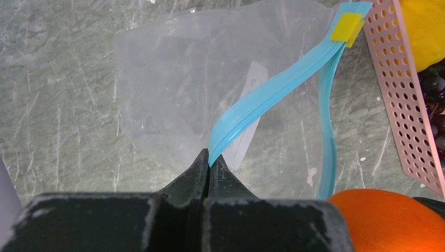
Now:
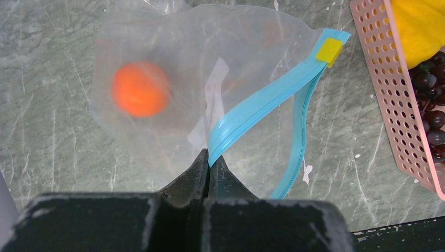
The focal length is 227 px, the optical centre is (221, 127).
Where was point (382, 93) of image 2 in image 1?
[390, 96]
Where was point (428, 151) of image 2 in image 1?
[436, 156]
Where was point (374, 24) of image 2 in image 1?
[382, 26]
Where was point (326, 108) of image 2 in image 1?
[332, 110]
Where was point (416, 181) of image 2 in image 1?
[422, 185]
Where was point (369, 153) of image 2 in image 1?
[374, 156]
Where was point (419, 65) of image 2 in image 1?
[428, 68]
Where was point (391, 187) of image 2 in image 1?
[396, 191]
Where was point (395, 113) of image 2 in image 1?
[403, 116]
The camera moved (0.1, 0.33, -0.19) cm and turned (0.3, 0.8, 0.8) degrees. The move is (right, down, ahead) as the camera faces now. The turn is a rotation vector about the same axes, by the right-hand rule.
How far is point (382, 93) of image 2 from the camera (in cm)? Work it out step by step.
Same point in image 1: (390, 96)
Lens distortion: small
With the camera's turn undone = (390, 96) rotated by (-0.3, -0.8, -0.8) degrees = (385, 95)
Disparity in x = 385 - 382 = 3 px, too small to triangulate
Depth: about 31.7 cm
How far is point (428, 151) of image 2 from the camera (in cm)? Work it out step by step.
Same point in image 1: (436, 156)
Lens distortion: small
With the camera's turn undone = (436, 156) rotated by (-0.3, -0.8, -0.8) degrees = (431, 154)
Disparity in x = 431 - 428 = 3 px, too small to triangulate
Depth: about 26.7 cm
